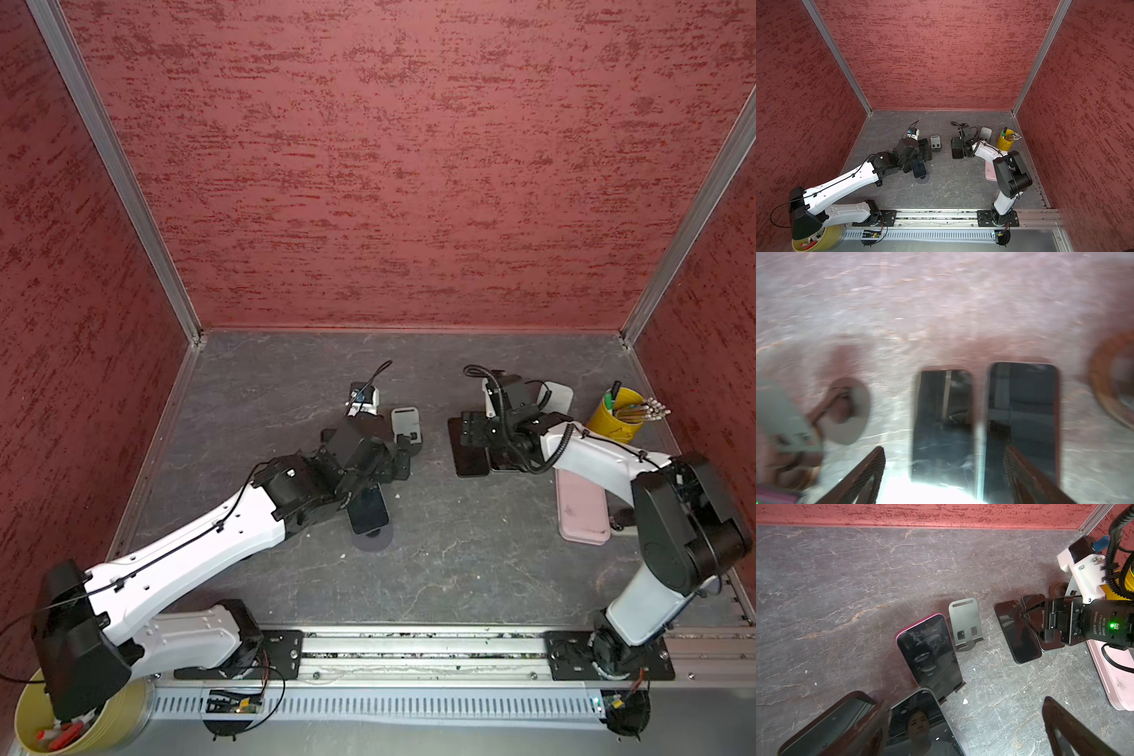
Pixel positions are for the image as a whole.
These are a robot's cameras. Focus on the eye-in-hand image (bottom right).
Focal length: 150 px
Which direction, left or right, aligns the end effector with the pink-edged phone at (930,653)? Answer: Left.
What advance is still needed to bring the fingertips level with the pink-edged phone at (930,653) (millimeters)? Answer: 117 mm.
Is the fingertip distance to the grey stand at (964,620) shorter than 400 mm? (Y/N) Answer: Y.
